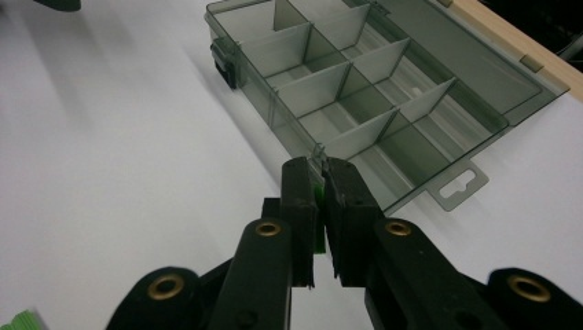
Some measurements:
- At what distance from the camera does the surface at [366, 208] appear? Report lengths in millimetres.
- ~73 millimetres.
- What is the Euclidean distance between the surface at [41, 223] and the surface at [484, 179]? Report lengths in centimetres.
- ~26.1 centimetres.
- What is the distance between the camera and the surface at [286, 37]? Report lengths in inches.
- ~8.9 inches.
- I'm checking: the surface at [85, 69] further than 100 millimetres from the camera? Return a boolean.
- True
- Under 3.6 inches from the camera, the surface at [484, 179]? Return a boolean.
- False
